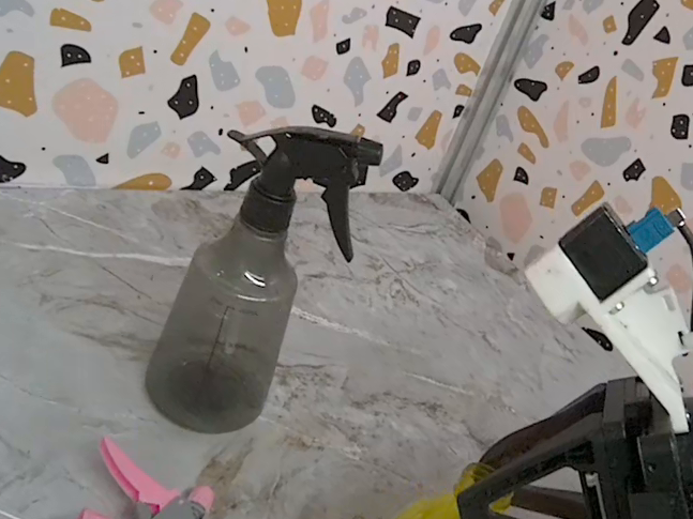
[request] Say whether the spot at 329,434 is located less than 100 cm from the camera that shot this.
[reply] Yes
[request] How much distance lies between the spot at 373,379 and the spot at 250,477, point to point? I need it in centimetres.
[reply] 15.3
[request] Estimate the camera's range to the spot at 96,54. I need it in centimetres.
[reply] 64.8
